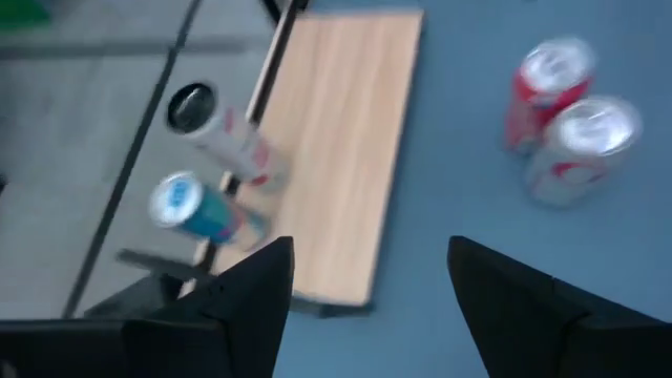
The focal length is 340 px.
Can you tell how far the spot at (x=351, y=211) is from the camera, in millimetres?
405 millimetres, roughly.
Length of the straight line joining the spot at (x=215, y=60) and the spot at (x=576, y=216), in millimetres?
Roughly 1948 millimetres in a straight line.
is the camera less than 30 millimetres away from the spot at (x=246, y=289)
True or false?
False.
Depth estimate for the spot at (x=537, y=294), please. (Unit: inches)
Looks like 2.6 inches.
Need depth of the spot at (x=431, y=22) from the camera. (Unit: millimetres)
Depth: 542 millimetres.
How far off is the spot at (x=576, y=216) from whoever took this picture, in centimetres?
Roughly 37.3 centimetres from the viewpoint.
